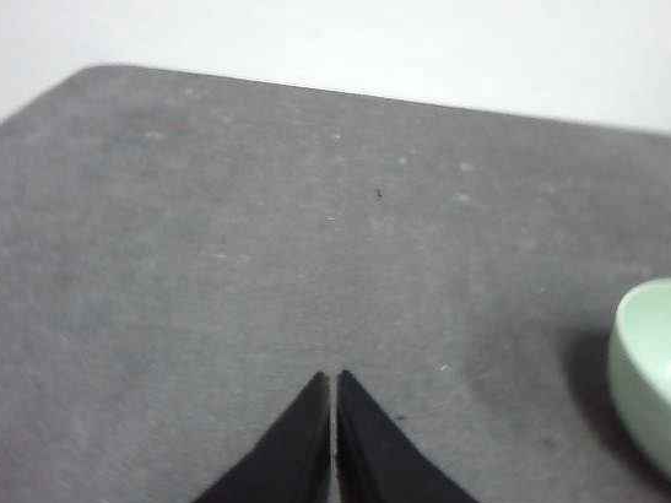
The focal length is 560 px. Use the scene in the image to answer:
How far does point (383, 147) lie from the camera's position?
565 mm

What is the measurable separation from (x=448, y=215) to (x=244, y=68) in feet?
1.176

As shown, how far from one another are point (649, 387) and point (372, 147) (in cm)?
37.4

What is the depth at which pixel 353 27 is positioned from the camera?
2.161 feet

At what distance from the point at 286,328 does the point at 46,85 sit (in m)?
0.554

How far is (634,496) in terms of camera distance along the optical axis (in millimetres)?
254

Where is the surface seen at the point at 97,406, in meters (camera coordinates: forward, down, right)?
(0.253, 0.070, -0.108)

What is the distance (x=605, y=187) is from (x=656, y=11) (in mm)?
258

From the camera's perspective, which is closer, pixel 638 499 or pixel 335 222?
pixel 638 499

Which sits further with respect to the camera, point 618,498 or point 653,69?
point 653,69

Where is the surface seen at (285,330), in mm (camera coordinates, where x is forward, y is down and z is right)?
(313, 45, -28)

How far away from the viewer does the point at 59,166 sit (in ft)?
1.435

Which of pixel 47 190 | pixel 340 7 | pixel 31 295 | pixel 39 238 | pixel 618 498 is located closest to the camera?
pixel 618 498

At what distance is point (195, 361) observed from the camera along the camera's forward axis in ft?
0.935

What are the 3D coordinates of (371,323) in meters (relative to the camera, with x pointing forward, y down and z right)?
(0.329, 0.043, 0.021)

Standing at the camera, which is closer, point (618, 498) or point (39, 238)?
point (618, 498)

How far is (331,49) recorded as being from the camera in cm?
67.1

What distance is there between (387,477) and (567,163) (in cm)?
58.4

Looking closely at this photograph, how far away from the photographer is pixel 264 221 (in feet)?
1.350

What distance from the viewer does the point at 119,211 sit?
0.395 metres

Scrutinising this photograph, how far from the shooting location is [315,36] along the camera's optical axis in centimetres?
66.4

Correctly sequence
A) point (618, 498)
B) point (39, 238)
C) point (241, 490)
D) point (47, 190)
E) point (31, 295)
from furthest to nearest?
point (47, 190) > point (39, 238) > point (31, 295) > point (618, 498) > point (241, 490)

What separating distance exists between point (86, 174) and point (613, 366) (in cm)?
38.2
